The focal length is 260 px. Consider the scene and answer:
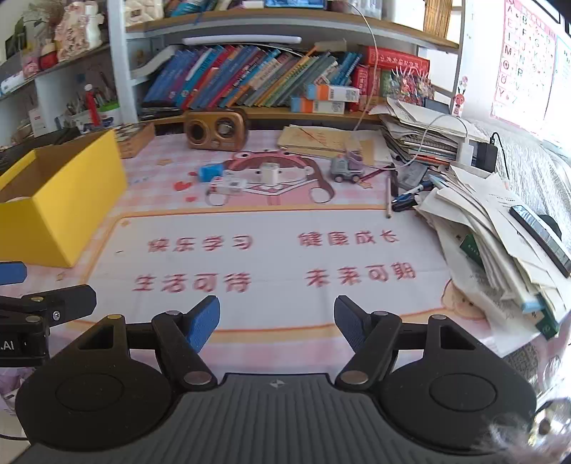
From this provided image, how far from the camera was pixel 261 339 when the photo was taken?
23.4 cm

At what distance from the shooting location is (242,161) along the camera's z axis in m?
0.50

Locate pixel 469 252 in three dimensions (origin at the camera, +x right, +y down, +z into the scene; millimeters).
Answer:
(264, 21, 292)

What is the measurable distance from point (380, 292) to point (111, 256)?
335mm

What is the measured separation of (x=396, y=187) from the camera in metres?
0.43

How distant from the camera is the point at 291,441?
0.125 ft

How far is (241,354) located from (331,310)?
10.0 cm

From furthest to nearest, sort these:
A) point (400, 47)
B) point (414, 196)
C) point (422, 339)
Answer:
1. point (400, 47)
2. point (414, 196)
3. point (422, 339)

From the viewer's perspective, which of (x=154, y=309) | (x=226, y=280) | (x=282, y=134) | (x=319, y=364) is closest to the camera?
(x=319, y=364)

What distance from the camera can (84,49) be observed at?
1.436 feet

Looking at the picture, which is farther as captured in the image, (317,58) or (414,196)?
(317,58)

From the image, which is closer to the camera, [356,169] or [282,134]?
[356,169]

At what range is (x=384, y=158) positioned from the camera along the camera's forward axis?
0.53 meters

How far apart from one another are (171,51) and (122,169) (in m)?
0.41

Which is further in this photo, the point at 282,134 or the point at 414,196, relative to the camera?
the point at 282,134

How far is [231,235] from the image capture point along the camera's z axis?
0.34 meters

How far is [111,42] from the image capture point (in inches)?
17.79

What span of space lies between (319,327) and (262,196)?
231mm

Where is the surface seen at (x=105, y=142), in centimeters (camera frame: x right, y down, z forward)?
(-27.5, -15.3, 34.7)

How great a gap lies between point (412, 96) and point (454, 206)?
47.1 centimetres

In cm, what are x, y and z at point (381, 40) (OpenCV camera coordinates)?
(36.1, -66.8, 67.0)

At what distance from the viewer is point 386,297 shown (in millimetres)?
268

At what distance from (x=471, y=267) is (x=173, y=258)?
38.2cm
